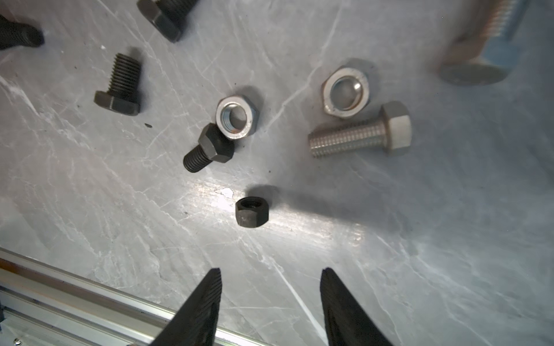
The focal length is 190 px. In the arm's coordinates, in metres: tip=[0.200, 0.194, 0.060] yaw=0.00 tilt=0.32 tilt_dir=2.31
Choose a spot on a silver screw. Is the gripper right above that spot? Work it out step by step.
Silver screw: at (385, 132)
Spot straight below the gripper: (282, 225)
Gap right in the picture ≈ 0.054 m
Gap up in the picture ≈ 0.064 m
Picture right, in the arm's axes = (cos(yaw), sin(yaw)) = (cos(0.00), sin(0.00)) = (1.000, 0.000)
Picture up, in the arm's axes = (-sin(yaw), cos(yaw)) = (0.000, 1.000)
Move = gap right × picture right + gap up × picture up = 0.054 × (1.000, 0.000) + 0.064 × (0.000, 1.000) = (0.054, 0.064) m
Target = tip + move = (0.200, 0.194) + (0.054, 0.064) = (0.254, 0.258) m
Distance to move = √(0.054² + 0.064²) = 0.084 m
Lined up (within 0.02 m)? 0.084 ≥ 0.02, so no
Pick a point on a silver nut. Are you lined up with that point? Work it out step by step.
Silver nut: at (237, 114)
Spot straight below the gripper: (282, 225)
Gap right in the picture ≈ -0.030 m
Gap up in the picture ≈ 0.073 m
Picture right, in the arm's axes = (cos(yaw), sin(yaw)) = (cos(0.00), sin(0.00)) = (1.000, 0.000)
Picture up, in the arm's axes = (-sin(yaw), cos(yaw)) = (0.000, 1.000)
Move = gap right × picture right + gap up × picture up = -0.030 × (1.000, 0.000) + 0.073 × (0.000, 1.000) = (-0.030, 0.073) m
Target = tip + move = (0.200, 0.194) + (-0.030, 0.073) = (0.170, 0.267) m
Distance to move = √((-0.030)² + 0.073²) = 0.079 m
Lined up (within 0.02 m)? 0.079 ≥ 0.02, so no
